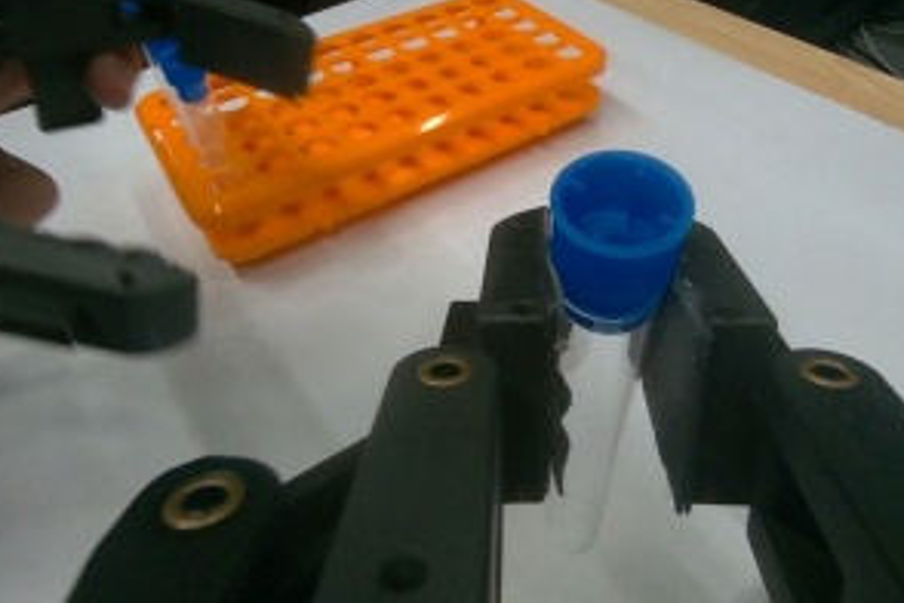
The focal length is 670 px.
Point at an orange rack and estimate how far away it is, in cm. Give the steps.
Location: (453, 81)
Edge pixels: (172, 186), (600, 50)
Size in the image = √((600 - 172)² + (186 - 50)²) = 449 px
Actual size ≈ 24.0 cm
Distance = focal length · actual size / size in the image = 670 · 24.0 / 449 = 35.8 cm
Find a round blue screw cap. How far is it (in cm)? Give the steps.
Location: (619, 195)
Edge pixels: (622, 152), (622, 327)
Size in the image = 327 - 152 = 175 px
Actual size ≈ 2.2 cm
Distance = focal length · actual size / size in the image = 670 · 2.2 / 175 = 8.4 cm
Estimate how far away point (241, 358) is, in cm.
29.4
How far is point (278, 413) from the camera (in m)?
0.273
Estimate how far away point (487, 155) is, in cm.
37.7
